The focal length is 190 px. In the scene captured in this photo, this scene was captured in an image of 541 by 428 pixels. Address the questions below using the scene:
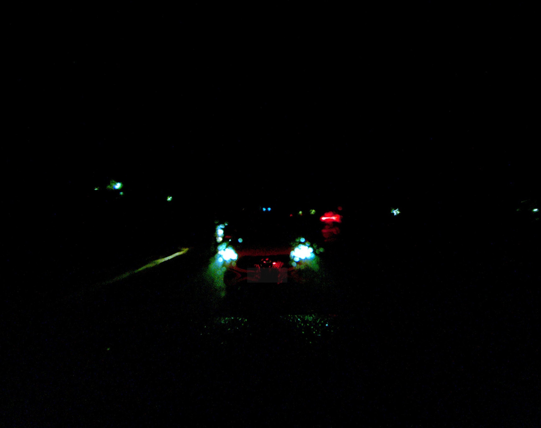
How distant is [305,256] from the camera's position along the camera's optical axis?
364 centimetres

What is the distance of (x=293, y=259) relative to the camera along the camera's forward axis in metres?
3.32

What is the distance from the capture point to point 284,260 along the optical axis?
3.32 meters

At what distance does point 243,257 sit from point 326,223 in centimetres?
1700

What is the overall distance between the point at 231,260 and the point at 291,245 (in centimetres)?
124

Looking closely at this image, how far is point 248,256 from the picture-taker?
347cm

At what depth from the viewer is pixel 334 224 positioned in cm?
1897

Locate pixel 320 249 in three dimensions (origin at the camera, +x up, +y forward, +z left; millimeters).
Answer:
(-1531, 8724, -2261)

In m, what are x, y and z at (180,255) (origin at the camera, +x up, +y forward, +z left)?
(-1.66, 8.11, 3.88)

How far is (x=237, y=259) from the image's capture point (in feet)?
11.3

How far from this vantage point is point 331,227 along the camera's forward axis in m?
19.0

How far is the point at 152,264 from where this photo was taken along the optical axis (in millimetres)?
6410

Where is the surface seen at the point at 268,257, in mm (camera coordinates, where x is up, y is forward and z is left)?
(-733, 3403, 57)

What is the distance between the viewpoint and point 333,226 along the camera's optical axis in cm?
2209
